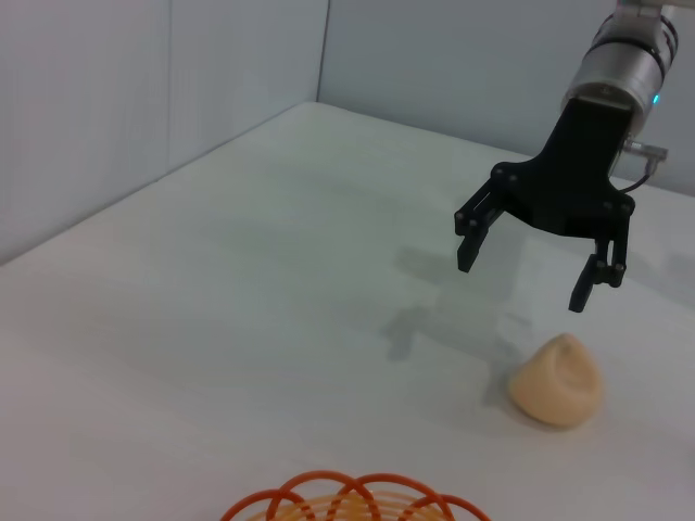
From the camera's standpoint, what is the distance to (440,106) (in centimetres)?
91.2

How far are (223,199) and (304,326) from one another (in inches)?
8.19

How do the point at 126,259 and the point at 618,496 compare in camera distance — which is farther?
the point at 126,259

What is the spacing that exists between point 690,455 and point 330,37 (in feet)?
2.280

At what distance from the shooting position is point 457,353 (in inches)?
19.44

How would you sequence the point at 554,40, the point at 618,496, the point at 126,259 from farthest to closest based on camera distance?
the point at 554,40
the point at 126,259
the point at 618,496

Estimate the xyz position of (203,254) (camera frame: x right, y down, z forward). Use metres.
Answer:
(-0.114, -0.007, 0.553)

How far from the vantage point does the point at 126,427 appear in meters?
0.385

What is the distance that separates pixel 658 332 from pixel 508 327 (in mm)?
138

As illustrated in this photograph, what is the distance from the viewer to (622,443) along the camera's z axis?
44.0cm

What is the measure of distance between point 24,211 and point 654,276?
566mm

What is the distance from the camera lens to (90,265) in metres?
0.514

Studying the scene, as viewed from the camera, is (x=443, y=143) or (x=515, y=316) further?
(x=443, y=143)

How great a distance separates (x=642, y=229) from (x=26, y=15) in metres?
0.637

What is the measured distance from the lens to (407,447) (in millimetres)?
406

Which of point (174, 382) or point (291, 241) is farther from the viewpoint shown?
point (291, 241)

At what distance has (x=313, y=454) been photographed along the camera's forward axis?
0.390 meters

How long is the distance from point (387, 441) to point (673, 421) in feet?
0.698

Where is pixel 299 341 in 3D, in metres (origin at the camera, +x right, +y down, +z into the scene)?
(-0.030, 0.056, 0.475)

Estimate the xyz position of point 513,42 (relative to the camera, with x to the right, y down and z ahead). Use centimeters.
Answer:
(21.9, -28.0, 84.5)

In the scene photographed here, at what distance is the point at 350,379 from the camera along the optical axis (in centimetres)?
45.0

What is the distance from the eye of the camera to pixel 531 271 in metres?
0.619

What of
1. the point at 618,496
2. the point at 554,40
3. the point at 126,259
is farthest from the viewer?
the point at 554,40
